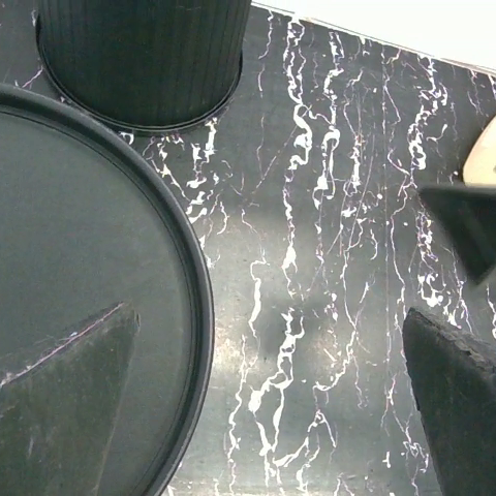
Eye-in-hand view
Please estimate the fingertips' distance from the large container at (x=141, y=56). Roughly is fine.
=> 351 mm
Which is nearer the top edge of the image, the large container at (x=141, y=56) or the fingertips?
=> the large container at (x=141, y=56)
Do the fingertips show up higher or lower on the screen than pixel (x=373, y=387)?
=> higher
